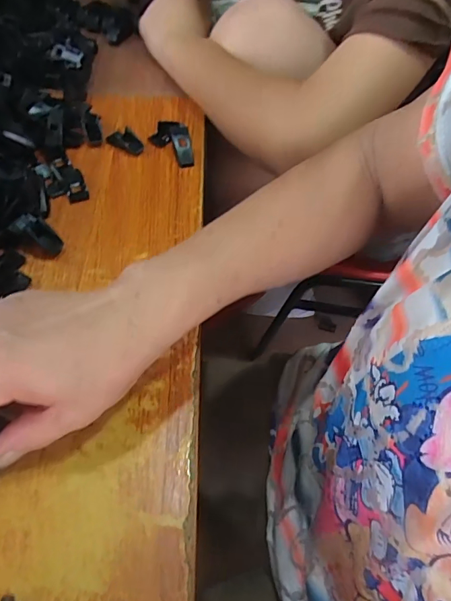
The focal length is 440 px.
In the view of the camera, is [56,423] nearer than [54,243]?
Yes

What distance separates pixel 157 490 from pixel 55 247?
0.22 meters

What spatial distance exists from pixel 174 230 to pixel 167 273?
14.5 centimetres

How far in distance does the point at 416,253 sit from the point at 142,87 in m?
0.41

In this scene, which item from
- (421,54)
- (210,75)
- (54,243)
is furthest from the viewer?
(210,75)

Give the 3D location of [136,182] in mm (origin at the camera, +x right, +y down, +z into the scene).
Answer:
(-86, -114, 426)

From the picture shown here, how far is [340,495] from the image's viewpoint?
259 millimetres

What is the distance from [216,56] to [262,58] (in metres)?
0.09

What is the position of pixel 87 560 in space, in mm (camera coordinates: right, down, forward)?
(-76, 144, 234)

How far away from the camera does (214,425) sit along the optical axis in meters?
0.47

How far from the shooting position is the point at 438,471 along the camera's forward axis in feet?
0.62

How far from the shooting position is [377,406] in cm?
22.6

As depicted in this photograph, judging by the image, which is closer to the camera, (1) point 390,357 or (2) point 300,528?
(1) point 390,357

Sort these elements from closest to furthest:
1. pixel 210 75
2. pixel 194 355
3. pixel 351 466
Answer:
pixel 351 466
pixel 194 355
pixel 210 75

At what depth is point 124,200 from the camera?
411 mm

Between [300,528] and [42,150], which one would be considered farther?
[42,150]

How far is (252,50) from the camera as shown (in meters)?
0.54

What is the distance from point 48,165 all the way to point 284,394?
32.7 centimetres

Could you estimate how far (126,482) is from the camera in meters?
0.26

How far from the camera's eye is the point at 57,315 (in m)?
0.23

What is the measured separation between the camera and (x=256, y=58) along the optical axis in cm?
54.2

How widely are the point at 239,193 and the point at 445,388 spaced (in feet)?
1.70

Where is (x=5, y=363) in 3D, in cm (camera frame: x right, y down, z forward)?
(-10.5, 3.0, 20.7)
